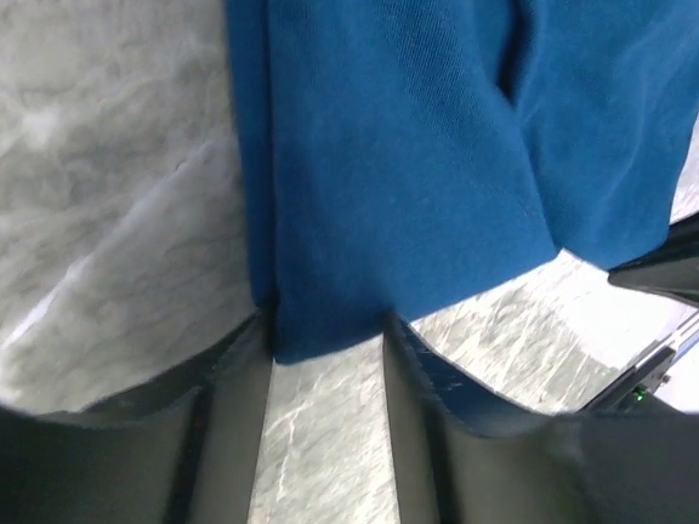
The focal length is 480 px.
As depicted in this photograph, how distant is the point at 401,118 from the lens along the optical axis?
5.44 inches

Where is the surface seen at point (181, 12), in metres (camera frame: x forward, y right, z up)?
(0.101, -0.036, 0.054)

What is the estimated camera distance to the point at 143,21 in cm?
9.8

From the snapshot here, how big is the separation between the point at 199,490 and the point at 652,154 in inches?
8.66

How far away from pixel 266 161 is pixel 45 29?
5.6 cm

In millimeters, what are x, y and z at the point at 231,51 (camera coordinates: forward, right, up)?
(110, -27, 49)

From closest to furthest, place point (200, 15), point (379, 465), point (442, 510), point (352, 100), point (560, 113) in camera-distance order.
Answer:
point (442, 510) < point (200, 15) < point (352, 100) < point (560, 113) < point (379, 465)

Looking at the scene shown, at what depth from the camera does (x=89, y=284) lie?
0.378 ft

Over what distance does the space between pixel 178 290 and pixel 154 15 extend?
0.224ft

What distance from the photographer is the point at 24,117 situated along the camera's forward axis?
0.305ft

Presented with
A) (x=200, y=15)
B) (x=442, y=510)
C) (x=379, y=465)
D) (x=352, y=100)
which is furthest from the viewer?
(x=379, y=465)

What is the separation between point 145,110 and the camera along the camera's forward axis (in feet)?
0.347

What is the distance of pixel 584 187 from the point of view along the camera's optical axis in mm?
185

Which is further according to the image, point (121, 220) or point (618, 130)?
point (618, 130)

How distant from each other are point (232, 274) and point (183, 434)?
77 millimetres

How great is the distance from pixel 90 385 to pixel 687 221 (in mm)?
252

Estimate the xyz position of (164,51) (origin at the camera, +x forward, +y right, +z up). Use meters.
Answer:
(0.103, -0.040, 0.046)

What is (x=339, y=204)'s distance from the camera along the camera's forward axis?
0.459ft

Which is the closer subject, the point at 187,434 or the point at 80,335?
the point at 187,434

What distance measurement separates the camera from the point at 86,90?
0.319 ft

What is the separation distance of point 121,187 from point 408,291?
95 millimetres

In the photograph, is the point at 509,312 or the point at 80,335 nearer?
the point at 80,335

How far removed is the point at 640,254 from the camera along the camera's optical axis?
220 mm
